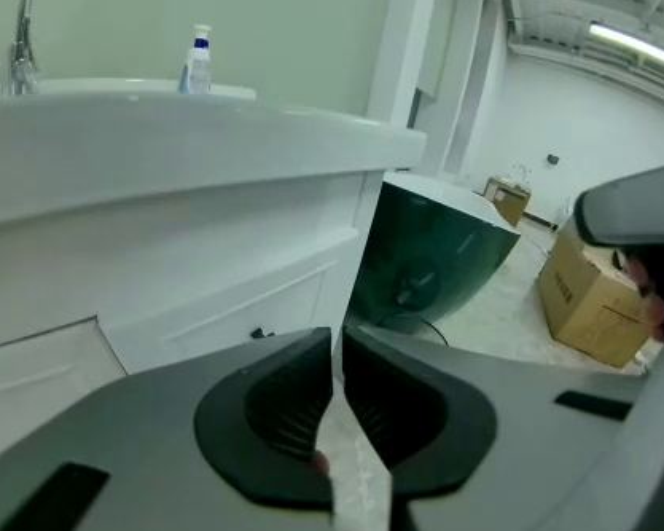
- nearer item, pixel (437, 58) vs pixel (190, 72): Pixel (190, 72).
- deeper of pixel (327, 265) and pixel (152, 260): Pixel (327, 265).
- camera-nearest of pixel (505, 268) and pixel (503, 318): Pixel (503, 318).
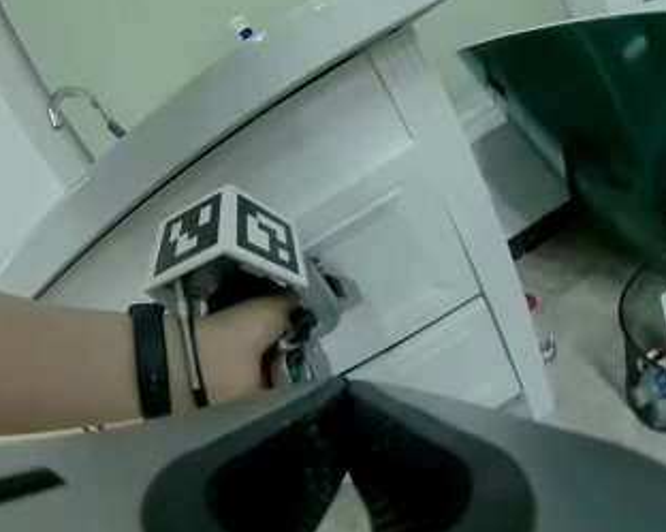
- nearer item, pixel (216, 135) vs pixel (120, 3): Pixel (216, 135).
- deeper of pixel (556, 90) and pixel (620, 195): Pixel (620, 195).
- camera-nearest of pixel (178, 159) and pixel (528, 65): Pixel (178, 159).
